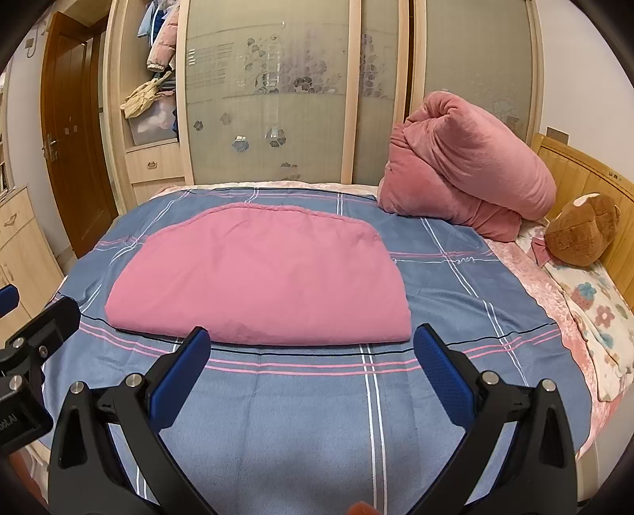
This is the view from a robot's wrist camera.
Prompt: How far is the surface at <351, 234> from me, looking through this camera (centimetres)? No need to be exact. Format: JSON
Response: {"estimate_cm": 50}

Prompt: Estimate the camera's range to the surface at <259, 97>. Measure in centimetres. No need to be exact. Format: JSON
Response: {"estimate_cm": 84}

Prompt: Given the surface at <484, 169> and the surface at <243, 268>, return the one closer to the camera. Format: JSON
Response: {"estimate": "surface at <243, 268>"}

Prompt: The surface at <390, 301>: how much farther than the surface at <275, 384> (centimetres)? No need to be exact. Format: JSON
Response: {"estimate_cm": 7}

Prompt: what depth is the surface at <270, 121> at
Measure in centimetres. No need to be exact. Format: JSON
Response: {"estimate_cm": 91}

